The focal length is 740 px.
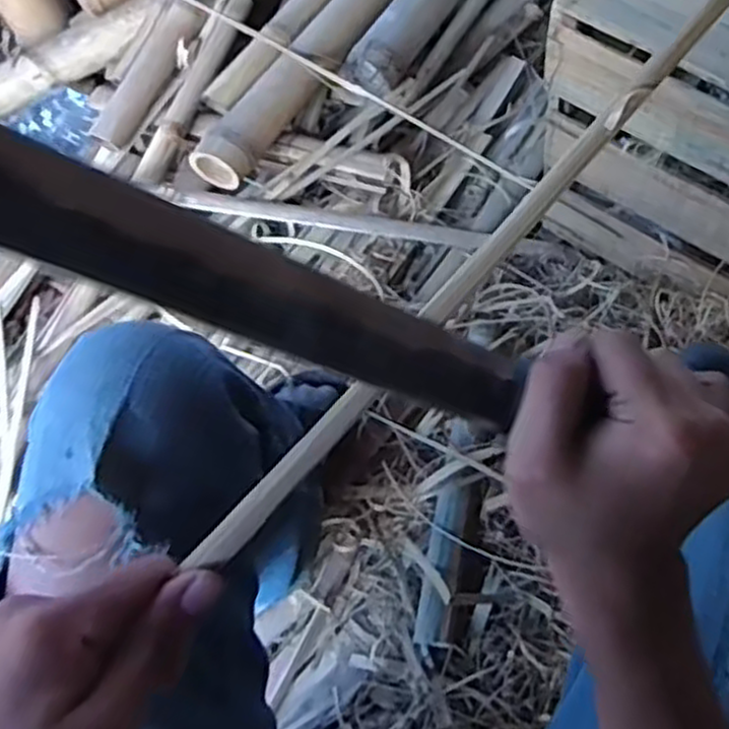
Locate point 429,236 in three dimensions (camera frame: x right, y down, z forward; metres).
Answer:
(0.093, -0.177, 0.981)

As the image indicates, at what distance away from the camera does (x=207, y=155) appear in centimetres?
95.5

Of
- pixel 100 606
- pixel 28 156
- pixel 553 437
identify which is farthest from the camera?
pixel 100 606

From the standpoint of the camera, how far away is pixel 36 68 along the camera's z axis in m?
1.171

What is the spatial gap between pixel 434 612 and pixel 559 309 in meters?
0.361

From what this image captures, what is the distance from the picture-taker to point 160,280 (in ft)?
0.872

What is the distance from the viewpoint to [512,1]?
1113 millimetres

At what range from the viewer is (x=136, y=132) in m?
1.084

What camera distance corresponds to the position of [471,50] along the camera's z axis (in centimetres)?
107.5

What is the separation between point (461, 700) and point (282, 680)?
7.15 inches

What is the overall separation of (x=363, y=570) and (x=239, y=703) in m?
0.370

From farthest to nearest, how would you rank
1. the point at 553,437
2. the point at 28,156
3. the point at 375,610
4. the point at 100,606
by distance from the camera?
the point at 375,610
the point at 100,606
the point at 553,437
the point at 28,156

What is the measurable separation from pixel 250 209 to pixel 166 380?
0.587 metres

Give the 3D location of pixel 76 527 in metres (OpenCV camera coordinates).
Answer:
(-0.138, 0.076, 0.422)

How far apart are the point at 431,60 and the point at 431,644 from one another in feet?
2.509

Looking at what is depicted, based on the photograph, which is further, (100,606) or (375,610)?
(375,610)

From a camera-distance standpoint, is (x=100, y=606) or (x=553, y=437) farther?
(x=100, y=606)

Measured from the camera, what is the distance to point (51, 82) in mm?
1184

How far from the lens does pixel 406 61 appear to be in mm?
1014

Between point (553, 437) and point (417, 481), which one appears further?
point (417, 481)

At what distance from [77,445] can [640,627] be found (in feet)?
0.941

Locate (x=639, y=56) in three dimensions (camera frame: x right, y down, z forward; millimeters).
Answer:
(254, -285, 618)

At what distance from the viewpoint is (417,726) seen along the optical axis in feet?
2.486
